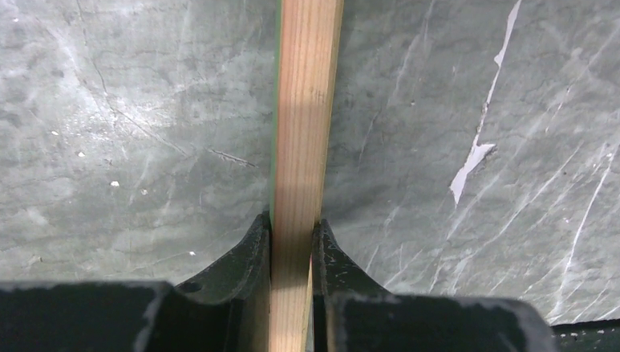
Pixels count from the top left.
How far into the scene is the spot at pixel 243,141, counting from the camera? 134 millimetres
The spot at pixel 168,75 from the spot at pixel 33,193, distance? 71 millimetres
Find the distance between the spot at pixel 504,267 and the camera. 195 millimetres
